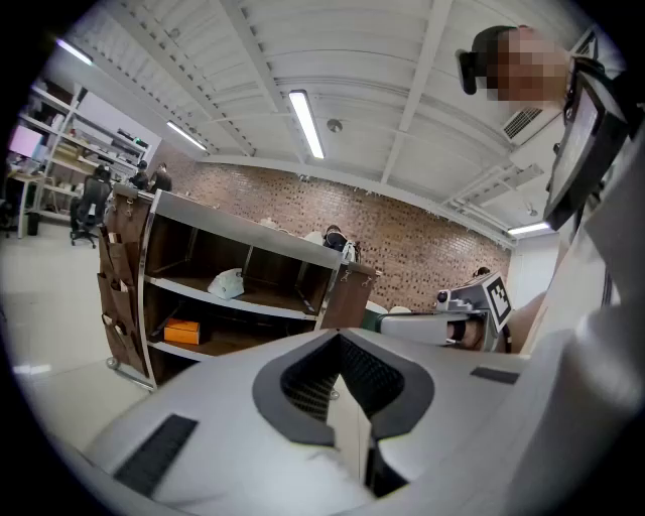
(1) Depth estimate for the spot at pixel (x=270, y=136), please. A rough figure will do.
Solution: 2.4m.
(2) Guess how far the spot at pixel (x=288, y=310) is from the lens. A rough figure will do.
Solution: 0.6m.
(3) Need the closer of the spot at pixel (x=407, y=168) and the spot at pixel (x=231, y=348) to the camera.
Solution: The spot at pixel (x=231, y=348).
(4) Of the two, the spot at pixel (x=354, y=271) and the spot at pixel (x=375, y=150), which is closest to the camera?
Solution: The spot at pixel (x=354, y=271).
